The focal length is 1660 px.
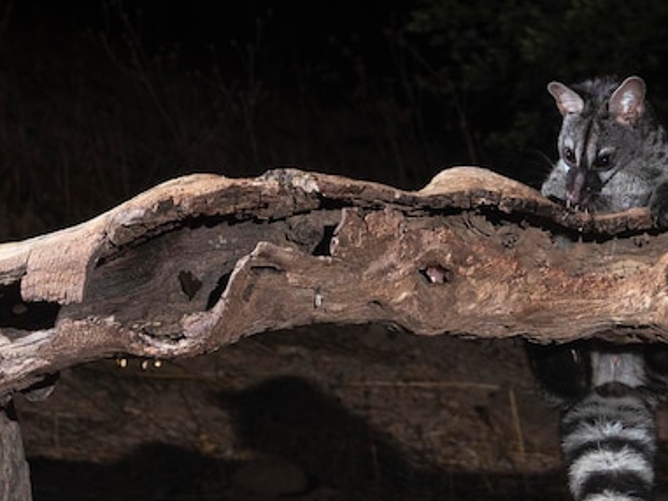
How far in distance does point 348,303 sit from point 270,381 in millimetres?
3397

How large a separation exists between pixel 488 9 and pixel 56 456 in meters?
3.85

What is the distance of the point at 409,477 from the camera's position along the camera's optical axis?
254 inches

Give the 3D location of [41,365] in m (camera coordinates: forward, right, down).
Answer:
(3.59, -0.63, 0.25)

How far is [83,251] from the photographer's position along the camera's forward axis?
3527 mm

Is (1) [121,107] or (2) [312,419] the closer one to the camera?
(2) [312,419]

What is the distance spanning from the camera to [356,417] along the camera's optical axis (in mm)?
6905

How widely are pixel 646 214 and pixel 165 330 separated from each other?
1284mm

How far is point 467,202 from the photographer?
12.5 feet

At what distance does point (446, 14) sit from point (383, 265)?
5.32 m

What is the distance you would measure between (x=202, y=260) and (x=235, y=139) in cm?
635

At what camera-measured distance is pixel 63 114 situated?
10.5 m

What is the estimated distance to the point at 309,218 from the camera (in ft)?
12.4

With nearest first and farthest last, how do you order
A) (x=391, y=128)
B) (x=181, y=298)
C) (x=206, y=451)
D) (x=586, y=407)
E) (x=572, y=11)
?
(x=181, y=298) < (x=586, y=407) < (x=206, y=451) < (x=572, y=11) < (x=391, y=128)

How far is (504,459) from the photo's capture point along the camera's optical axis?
22.0ft

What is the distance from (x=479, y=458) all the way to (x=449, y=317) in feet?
9.52

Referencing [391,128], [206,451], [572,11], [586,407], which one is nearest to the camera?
[586,407]

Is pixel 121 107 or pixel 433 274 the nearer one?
pixel 433 274

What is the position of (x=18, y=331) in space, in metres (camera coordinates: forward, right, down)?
(3.69, -0.70, 0.18)

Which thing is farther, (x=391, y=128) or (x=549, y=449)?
(x=391, y=128)

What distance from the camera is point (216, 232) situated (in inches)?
148

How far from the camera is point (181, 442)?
6.48 metres

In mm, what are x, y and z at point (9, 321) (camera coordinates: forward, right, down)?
(3768, -731, 160)
